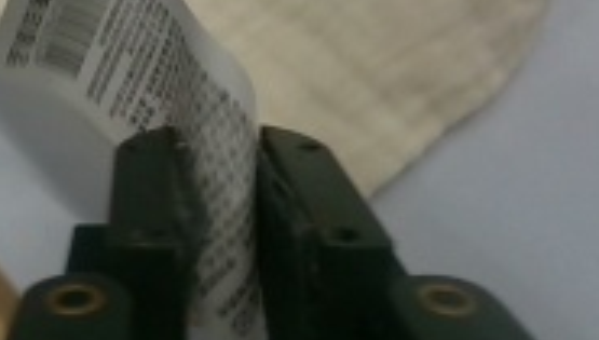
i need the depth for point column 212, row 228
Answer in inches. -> about 3.6 inches
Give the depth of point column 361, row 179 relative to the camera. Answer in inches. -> about 5.8 inches
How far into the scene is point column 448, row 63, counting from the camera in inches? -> about 6.4 inches
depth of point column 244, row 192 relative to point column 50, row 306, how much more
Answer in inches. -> about 1.1 inches
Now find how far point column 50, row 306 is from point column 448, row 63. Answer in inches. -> about 4.6 inches
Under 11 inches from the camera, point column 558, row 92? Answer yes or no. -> yes
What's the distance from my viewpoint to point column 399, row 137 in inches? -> about 6.0 inches
